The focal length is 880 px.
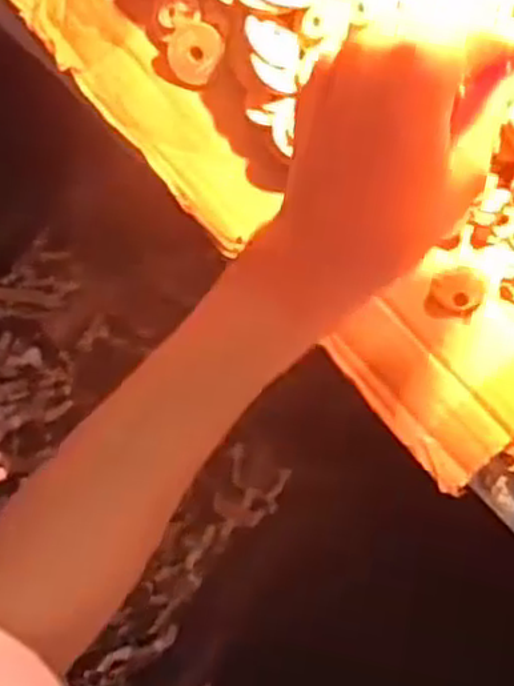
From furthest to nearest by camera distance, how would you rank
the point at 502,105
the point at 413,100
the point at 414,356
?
the point at 414,356 → the point at 502,105 → the point at 413,100

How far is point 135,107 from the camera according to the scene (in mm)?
421

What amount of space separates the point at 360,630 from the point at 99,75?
0.392 meters

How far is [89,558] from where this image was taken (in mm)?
342

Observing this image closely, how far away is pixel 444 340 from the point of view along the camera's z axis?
38.4 cm

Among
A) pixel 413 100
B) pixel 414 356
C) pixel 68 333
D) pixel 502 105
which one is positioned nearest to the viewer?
pixel 413 100

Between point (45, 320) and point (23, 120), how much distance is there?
16.7cm

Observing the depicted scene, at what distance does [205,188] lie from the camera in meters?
0.414

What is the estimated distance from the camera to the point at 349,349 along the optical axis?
0.384 metres

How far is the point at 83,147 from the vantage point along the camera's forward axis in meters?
0.643

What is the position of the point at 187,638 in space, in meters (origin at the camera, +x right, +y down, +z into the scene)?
(-0.046, 0.200, 0.607)

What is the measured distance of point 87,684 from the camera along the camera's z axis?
580 millimetres

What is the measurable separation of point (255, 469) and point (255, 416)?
0.116ft

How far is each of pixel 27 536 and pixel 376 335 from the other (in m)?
0.164

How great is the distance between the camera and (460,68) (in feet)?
0.895

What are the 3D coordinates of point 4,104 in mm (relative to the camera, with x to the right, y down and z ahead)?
(-184, -175, 655)

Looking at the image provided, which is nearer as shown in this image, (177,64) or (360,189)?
(360,189)

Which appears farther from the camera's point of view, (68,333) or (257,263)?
(68,333)

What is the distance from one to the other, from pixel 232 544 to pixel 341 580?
0.079m

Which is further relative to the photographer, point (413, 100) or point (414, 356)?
point (414, 356)

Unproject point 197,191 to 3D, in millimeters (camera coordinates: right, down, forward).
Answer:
(-28, -72, 415)

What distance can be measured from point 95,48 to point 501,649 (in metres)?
0.440

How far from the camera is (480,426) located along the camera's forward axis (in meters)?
0.375
